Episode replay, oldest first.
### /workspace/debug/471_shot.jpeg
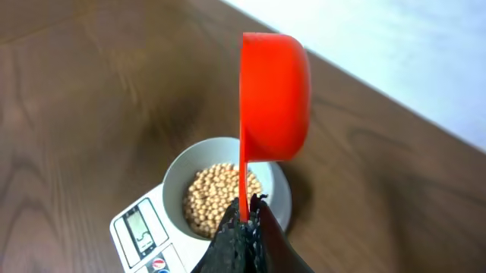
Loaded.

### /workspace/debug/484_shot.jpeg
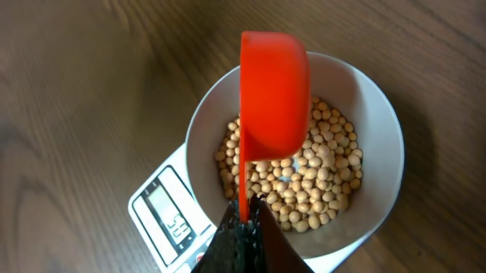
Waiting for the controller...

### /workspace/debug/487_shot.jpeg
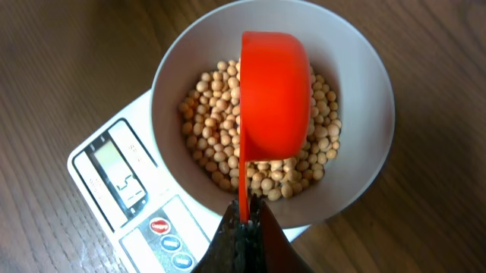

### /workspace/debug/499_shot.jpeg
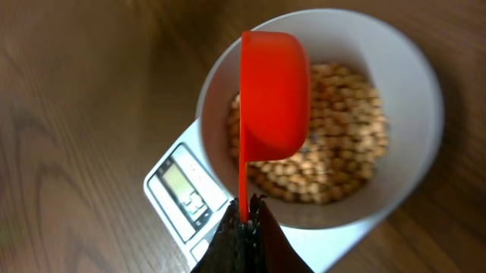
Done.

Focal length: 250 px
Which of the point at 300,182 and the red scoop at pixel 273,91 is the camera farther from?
the point at 300,182
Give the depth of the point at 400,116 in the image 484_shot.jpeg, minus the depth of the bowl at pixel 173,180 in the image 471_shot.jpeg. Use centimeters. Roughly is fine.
-8 centimetres
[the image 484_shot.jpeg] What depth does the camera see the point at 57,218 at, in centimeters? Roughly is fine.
27 centimetres
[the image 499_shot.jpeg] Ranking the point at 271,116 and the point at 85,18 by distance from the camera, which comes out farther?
the point at 85,18
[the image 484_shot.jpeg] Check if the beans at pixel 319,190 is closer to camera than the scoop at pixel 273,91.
no
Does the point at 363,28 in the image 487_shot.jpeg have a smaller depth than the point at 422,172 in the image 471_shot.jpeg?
yes
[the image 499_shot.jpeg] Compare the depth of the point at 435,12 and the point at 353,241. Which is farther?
the point at 435,12
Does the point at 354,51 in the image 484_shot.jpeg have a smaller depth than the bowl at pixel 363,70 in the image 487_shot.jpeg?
no
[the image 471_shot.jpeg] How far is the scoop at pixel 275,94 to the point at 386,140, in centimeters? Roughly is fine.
34 centimetres
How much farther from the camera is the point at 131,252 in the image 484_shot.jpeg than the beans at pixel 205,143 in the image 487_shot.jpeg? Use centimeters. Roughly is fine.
8 centimetres
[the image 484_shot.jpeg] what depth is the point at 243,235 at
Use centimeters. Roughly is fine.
7 centimetres
